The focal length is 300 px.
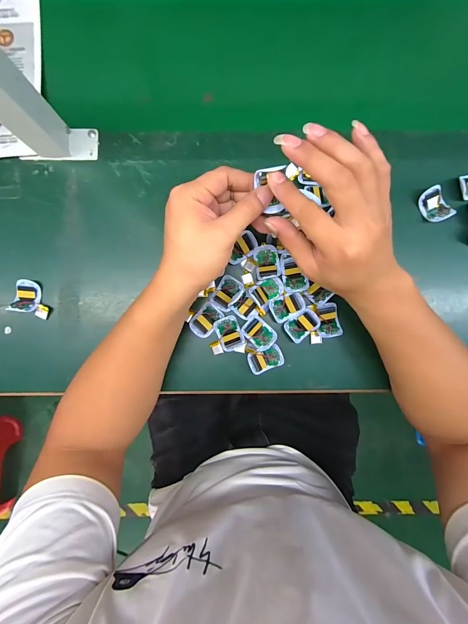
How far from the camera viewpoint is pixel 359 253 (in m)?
0.250

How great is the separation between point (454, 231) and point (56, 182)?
20.23 inches

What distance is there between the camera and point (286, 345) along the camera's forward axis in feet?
1.264

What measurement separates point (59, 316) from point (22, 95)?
0.777 feet

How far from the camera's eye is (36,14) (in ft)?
1.289

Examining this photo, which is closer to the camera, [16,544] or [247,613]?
[247,613]

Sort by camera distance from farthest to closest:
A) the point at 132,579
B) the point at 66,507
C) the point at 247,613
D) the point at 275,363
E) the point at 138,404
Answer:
the point at 275,363 > the point at 138,404 > the point at 66,507 > the point at 132,579 > the point at 247,613

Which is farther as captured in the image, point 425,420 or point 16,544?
point 425,420

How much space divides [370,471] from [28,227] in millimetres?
1360

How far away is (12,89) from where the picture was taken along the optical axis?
274mm

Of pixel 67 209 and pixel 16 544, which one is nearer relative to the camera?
pixel 16 544

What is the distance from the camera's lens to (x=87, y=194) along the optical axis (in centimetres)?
38.2

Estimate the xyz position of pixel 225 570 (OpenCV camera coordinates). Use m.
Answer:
(-0.007, 0.216, 0.249)

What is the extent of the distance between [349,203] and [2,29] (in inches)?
19.92

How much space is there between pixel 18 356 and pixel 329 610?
0.420 m

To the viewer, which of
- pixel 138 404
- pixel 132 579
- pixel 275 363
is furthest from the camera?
pixel 275 363

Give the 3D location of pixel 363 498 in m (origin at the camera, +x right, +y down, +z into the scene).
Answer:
(0.512, 0.737, 1.184)

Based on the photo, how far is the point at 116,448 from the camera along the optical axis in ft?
1.101

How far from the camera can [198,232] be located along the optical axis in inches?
10.33

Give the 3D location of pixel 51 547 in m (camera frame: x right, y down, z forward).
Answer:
(-0.144, 0.186, 0.236)

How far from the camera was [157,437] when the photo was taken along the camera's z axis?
537mm

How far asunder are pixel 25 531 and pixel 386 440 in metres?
1.224

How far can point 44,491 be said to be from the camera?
0.884 feet
